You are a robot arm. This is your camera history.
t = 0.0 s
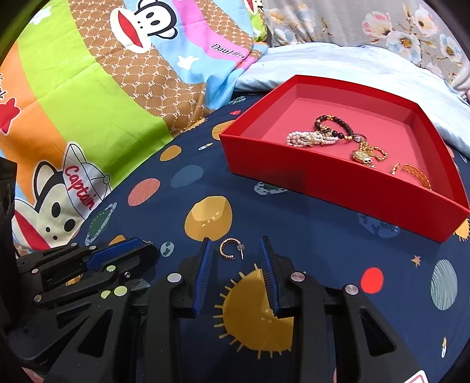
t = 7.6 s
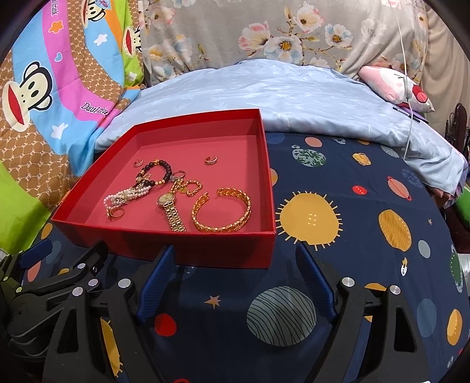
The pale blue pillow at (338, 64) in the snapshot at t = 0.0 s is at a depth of 35.2 cm.
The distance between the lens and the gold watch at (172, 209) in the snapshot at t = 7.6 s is 18.2 cm.
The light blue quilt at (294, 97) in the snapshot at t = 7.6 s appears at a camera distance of 38.5 cm.
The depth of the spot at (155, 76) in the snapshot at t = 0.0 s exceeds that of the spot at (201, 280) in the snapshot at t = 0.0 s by 20.2 cm.
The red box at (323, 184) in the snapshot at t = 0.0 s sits 13.2 cm from the camera.
